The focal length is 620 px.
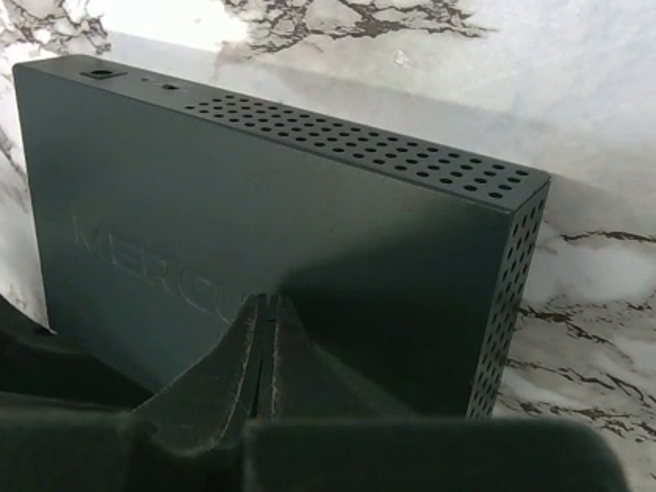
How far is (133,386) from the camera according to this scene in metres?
0.221

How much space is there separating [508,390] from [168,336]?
0.320ft

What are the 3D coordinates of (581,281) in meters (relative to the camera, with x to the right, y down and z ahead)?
(0.054, 0.007, 0.133)

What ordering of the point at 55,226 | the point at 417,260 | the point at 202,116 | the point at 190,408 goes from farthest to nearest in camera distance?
the point at 55,226, the point at 202,116, the point at 417,260, the point at 190,408

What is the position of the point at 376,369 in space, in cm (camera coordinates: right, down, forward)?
(1.1, 2.7, 13.9)

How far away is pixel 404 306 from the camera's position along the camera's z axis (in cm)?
12.8

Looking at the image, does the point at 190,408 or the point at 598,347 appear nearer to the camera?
the point at 190,408

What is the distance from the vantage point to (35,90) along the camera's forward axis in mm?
177

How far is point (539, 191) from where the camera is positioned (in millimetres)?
118

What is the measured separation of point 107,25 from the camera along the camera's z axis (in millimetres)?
188

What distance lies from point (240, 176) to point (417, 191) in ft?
0.149

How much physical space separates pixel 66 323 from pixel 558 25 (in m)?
0.188

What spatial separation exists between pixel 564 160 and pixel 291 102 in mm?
69

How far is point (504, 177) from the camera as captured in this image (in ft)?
0.396

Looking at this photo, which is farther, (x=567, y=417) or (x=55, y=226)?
(x=55, y=226)

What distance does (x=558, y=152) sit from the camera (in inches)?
4.96

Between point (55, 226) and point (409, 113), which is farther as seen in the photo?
point (55, 226)

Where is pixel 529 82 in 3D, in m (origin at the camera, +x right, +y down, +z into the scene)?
(0.040, -0.033, 0.124)

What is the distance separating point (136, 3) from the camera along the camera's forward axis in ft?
0.584

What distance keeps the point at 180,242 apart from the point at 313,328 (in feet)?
0.148

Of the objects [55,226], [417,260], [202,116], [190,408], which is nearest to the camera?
[190,408]

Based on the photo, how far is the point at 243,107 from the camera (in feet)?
0.498

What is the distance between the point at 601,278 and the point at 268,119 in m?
0.081
